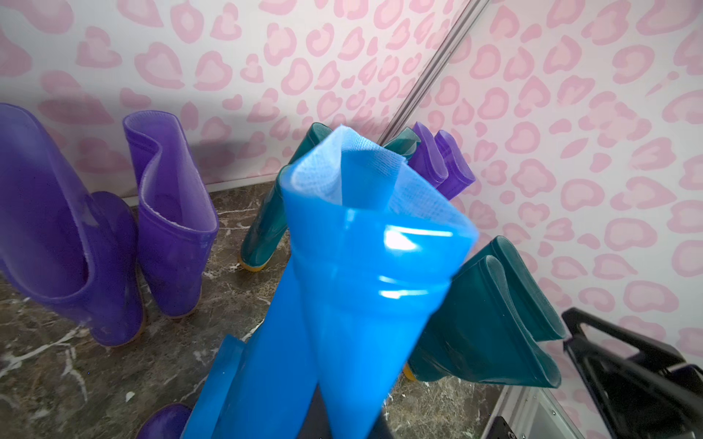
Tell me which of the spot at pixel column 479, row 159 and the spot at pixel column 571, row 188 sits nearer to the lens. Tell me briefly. That's the spot at pixel column 571, row 188.
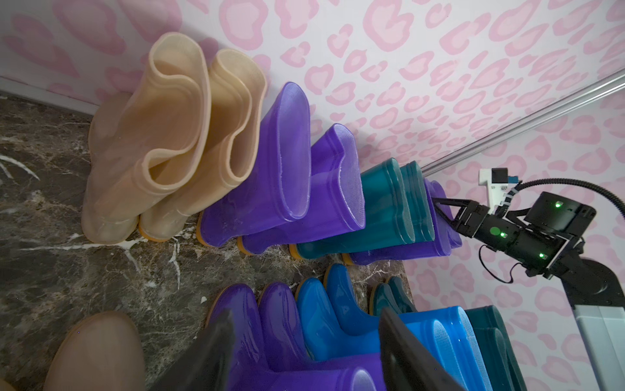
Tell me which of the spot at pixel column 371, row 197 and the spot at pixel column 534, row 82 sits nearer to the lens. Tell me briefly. That's the spot at pixel column 371, row 197.
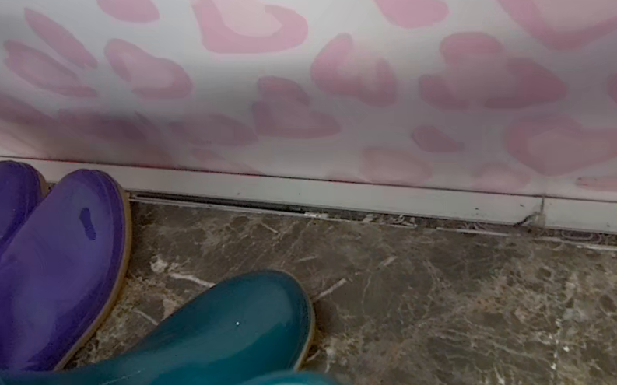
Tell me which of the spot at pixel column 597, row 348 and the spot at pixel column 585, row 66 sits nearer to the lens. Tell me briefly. That's the spot at pixel column 585, row 66.
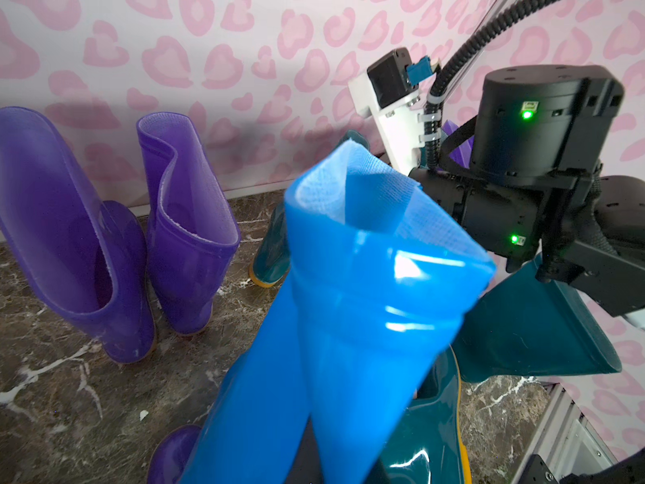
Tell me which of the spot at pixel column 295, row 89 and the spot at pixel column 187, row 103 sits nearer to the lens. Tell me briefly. That's the spot at pixel column 187, row 103.
